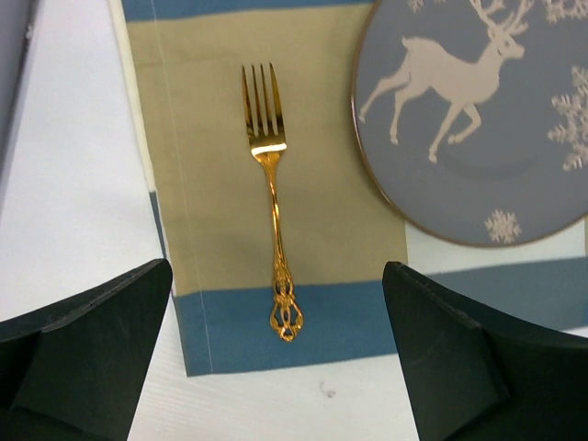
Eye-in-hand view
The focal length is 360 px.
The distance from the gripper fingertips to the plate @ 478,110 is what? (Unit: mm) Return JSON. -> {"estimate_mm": 199}
